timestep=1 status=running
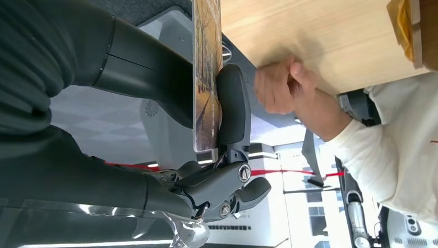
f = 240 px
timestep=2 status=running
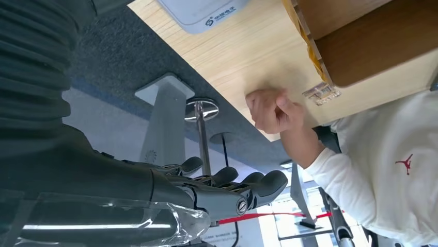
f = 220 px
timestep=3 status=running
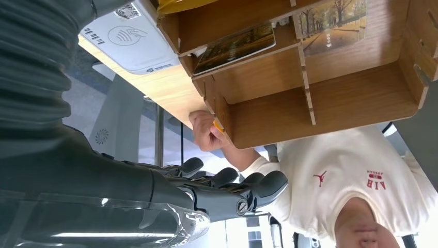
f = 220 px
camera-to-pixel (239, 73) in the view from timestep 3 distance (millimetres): 254
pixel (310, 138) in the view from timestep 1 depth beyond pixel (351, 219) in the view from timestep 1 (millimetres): 1826
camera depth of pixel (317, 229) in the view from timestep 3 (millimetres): 786
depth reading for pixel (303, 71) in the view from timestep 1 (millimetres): 353
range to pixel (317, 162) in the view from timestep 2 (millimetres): 625
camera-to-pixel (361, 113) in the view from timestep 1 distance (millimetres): 941
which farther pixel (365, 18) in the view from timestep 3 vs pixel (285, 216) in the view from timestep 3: pixel (285, 216) in the view from timestep 3
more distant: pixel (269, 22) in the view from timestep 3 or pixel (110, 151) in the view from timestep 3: pixel (110, 151) in the view from timestep 3
